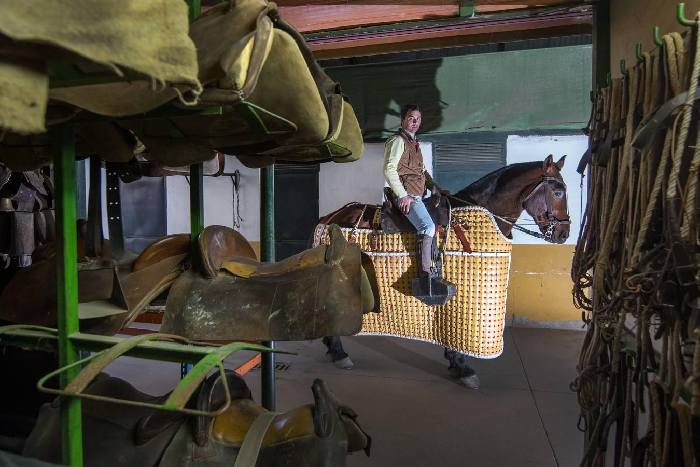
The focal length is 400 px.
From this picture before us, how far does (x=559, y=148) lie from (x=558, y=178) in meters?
1.65

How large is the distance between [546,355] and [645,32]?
301 centimetres

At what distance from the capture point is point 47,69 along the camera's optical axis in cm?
63

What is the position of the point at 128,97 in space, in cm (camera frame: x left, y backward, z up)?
(41, -74, 25)

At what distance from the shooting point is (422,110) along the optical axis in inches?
177

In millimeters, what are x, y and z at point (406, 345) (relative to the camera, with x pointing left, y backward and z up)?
(-579, -4125, -1139)

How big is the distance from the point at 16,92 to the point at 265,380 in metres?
1.51

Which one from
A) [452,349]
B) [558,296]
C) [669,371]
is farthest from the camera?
[558,296]

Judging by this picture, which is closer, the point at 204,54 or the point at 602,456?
the point at 204,54

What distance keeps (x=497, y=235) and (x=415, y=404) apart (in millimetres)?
1335

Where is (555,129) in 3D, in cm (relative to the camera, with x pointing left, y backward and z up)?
(-226, -446, 114)

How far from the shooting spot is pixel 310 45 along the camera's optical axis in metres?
2.65

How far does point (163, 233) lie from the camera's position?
19.2 ft

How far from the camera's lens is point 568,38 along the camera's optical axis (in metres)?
6.30

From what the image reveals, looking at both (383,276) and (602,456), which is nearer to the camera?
(602,456)

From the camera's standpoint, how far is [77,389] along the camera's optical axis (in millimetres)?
839

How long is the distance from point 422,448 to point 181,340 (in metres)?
1.67

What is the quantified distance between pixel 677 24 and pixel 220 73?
134 cm

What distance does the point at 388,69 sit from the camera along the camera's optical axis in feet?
14.6

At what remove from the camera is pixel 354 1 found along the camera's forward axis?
6.70 feet

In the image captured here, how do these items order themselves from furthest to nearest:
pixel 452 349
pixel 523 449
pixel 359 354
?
pixel 359 354, pixel 452 349, pixel 523 449

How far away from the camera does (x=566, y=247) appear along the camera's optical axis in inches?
180

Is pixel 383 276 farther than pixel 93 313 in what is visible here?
Yes
